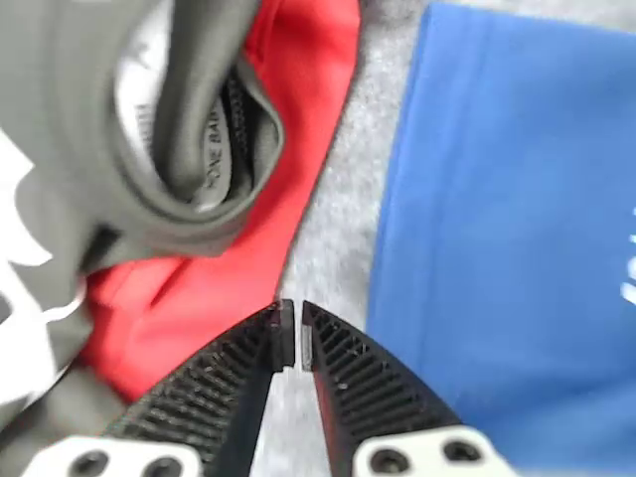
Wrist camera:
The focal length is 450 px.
Report the depth value at the grey garment at [149, 129]. In inches, please. Reply in plain English.
3.9 inches.
Depth check: which is nearer the camera, the spot at pixel [484, 70] or the spot at pixel [357, 382]? Reply in plain English.
Should be the spot at pixel [357, 382].
What's the z-distance of the spot at pixel [360, 251] from the camera, in inches? Reply in plain English.
5.9 inches.
